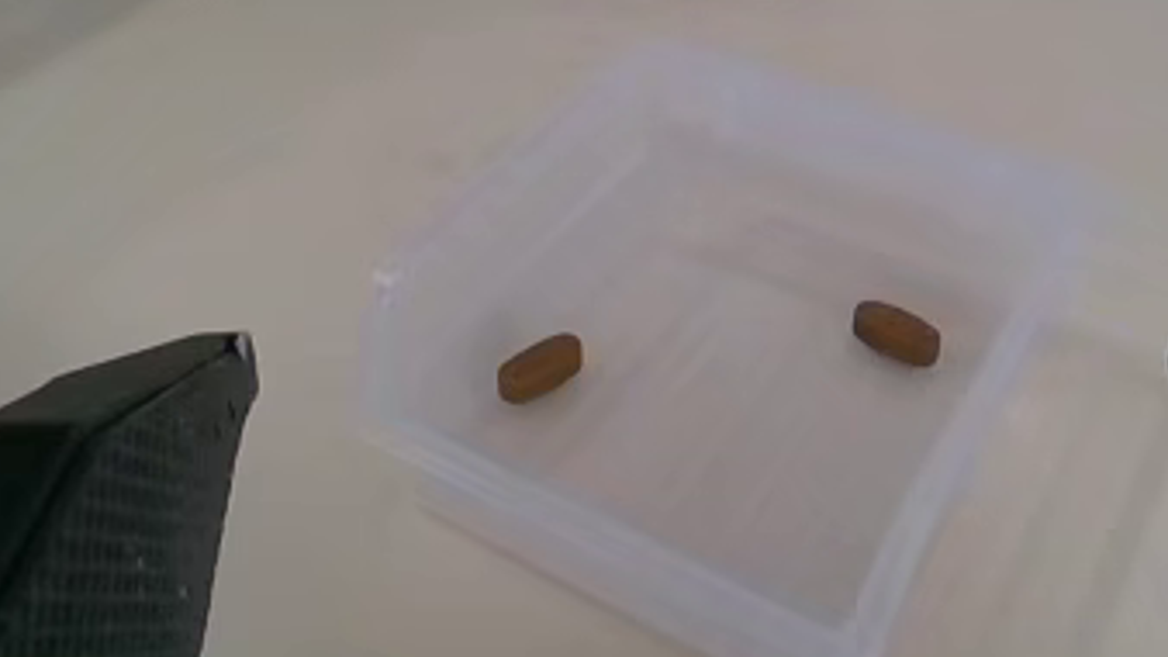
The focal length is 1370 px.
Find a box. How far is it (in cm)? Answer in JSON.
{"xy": [672, 599], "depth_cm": 22.4}
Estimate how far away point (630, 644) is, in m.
0.226
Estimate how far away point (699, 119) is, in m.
0.333
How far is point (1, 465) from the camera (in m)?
0.072
